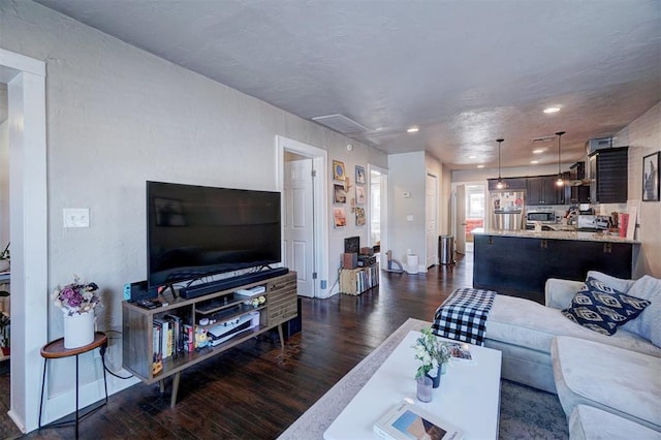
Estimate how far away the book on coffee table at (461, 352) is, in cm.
190.9
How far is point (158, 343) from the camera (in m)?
2.025
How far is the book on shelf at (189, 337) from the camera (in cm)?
219.7
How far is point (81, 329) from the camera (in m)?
1.765
